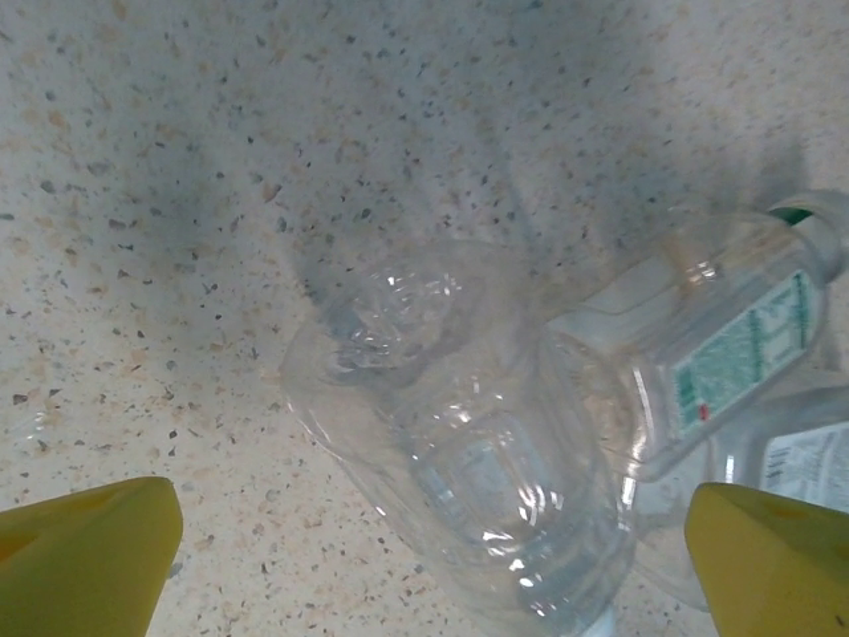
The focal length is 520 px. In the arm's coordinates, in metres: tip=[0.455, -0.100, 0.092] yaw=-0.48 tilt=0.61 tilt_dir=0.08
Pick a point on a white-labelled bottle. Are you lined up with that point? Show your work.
White-labelled bottle: at (809, 465)
Spot straight below the gripper: (306, 395)
Gap right in the image ≈ 0.192 m
Gap up in the image ≈ -0.044 m
Image right, in the arm's axes = (cos(yaw), sin(yaw)) = (cos(-0.48), sin(-0.48)) = (0.887, -0.462)
Image up, in the arm's axes = (-sin(yaw), cos(yaw)) = (0.462, 0.887)
Move = gap right × image right + gap up × image up = 0.192 × (0.887, -0.462) + (-0.044) × (0.462, 0.887) = (0.150, -0.128) m
New position = tip + move = (0.455, -0.100) + (0.150, -0.128) = (0.605, -0.228) m
Distance to move = √(0.150² + (-0.128)²) = 0.197 m
Lined up (within 0.02 m)? 0.197 ≥ 0.02, so no
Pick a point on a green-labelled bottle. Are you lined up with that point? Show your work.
Green-labelled bottle: at (717, 345)
Spot straight below the gripper: (306, 395)
Gap right in the image ≈ 0.109 m
Gap up in the image ≈ 0.015 m
Image right, in the arm's axes = (cos(yaw), sin(yaw)) = (cos(-0.48), sin(-0.48)) = (0.887, -0.462)
Image up, in the arm's axes = (-sin(yaw), cos(yaw)) = (0.462, 0.887)
Move = gap right × image right + gap up × image up = 0.109 × (0.887, -0.462) + 0.015 × (0.462, 0.887) = (0.104, -0.037) m
New position = tip + move = (0.455, -0.100) + (0.104, -0.037) = (0.559, -0.137) m
Distance to move = √(0.104² + (-0.037)²) = 0.110 m
Lined up (within 0.02 m)? 0.110 ≥ 0.02, so no
